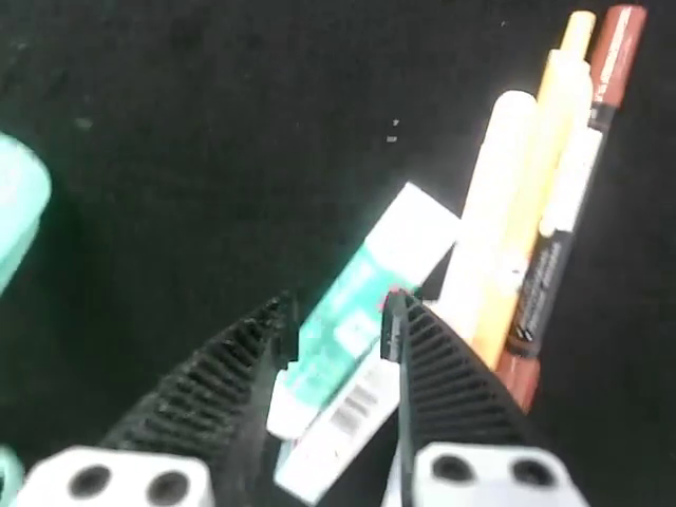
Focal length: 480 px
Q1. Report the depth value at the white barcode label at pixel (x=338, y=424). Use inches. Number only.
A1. 6.0

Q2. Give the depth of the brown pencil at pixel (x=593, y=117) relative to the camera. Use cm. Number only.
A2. 14.1

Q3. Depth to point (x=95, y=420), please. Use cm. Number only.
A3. 17.2

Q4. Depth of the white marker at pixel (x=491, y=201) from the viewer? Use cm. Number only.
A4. 14.3

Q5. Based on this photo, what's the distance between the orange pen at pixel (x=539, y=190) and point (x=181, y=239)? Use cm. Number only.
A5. 11.3

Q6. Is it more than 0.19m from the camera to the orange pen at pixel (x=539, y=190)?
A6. No

